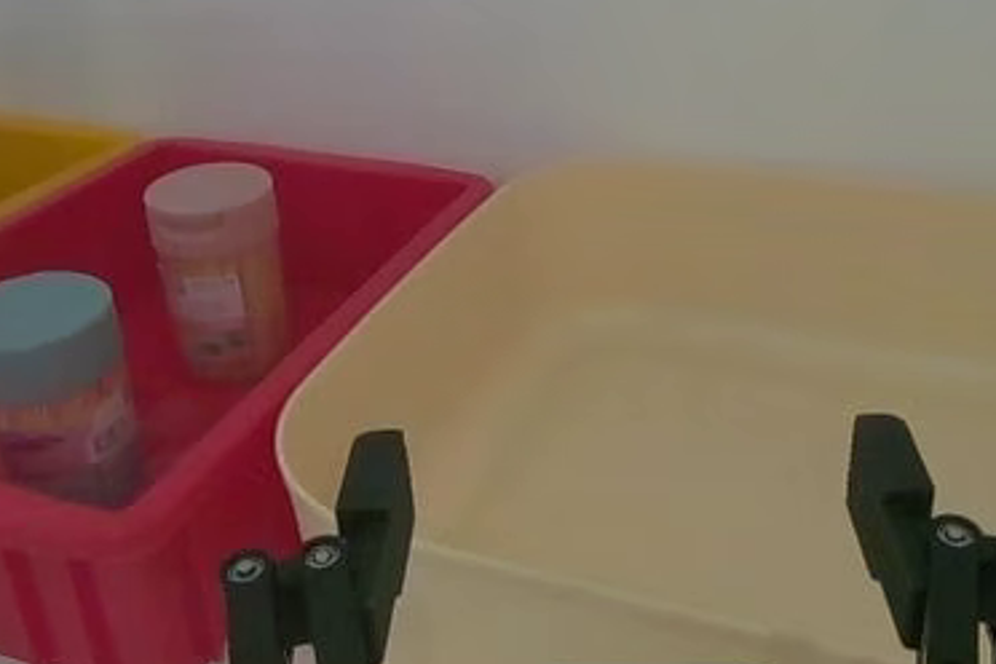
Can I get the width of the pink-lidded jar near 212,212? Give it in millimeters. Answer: 43
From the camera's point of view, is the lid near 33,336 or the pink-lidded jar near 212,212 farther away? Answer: pink-lidded jar
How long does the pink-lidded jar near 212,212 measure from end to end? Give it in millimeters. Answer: 88
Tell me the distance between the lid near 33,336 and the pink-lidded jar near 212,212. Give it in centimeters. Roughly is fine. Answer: 10
